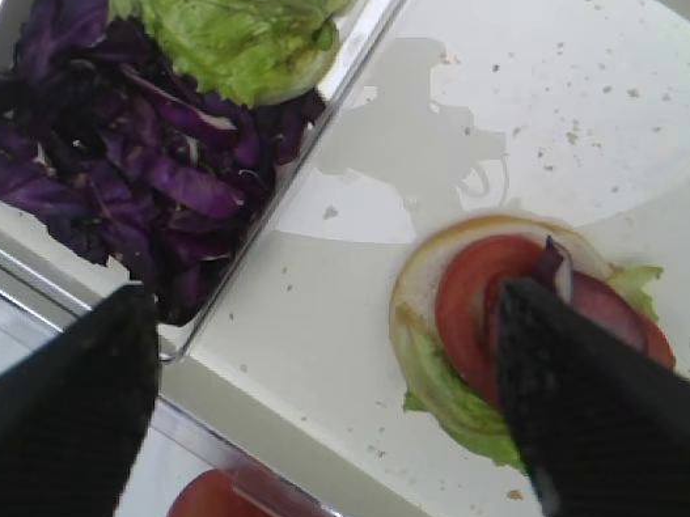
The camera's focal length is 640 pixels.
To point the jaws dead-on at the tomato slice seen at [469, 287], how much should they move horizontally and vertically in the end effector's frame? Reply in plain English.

To line the gripper up with the tomato slice seen at [469, 287] in its own frame, it should move 0.06 meters right and 0.06 meters down.

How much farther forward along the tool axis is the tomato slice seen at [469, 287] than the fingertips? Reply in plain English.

The approach-axis offset between the TCP and the tomato slice seen at [469, 287] is 0.11 meters.

